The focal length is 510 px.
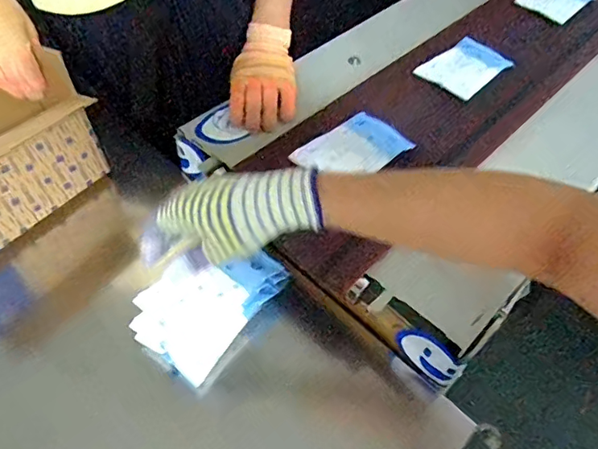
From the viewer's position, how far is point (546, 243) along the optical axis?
0.349 m

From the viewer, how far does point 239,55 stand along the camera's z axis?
2.297 ft

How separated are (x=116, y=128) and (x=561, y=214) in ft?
1.833

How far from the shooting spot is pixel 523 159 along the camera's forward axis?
5.145ft

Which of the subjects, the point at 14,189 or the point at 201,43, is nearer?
the point at 14,189

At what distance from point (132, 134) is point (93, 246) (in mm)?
160

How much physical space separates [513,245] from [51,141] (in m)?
0.504

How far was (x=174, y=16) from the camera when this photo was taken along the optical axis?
636mm

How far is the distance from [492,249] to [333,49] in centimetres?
84.6

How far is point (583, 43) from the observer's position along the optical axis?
90.8 cm

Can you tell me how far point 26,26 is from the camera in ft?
1.884

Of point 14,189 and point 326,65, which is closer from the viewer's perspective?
point 14,189

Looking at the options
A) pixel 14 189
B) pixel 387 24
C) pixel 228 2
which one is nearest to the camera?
pixel 14 189

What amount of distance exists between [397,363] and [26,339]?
45.4cm

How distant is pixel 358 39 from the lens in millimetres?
1089

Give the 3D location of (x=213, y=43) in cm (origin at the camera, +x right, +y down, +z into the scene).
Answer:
(-11.3, -24.0, 68.0)

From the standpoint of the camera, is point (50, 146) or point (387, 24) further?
point (387, 24)

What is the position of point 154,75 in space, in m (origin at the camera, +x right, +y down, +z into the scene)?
(-0.188, -0.194, 0.669)

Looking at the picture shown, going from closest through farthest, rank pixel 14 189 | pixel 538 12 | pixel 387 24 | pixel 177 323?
pixel 177 323, pixel 14 189, pixel 538 12, pixel 387 24

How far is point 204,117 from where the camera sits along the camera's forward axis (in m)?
0.643

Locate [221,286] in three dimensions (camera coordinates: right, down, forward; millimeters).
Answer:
(-79, 64, 519)

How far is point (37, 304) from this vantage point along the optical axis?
63.9cm

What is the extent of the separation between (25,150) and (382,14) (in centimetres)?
76.1
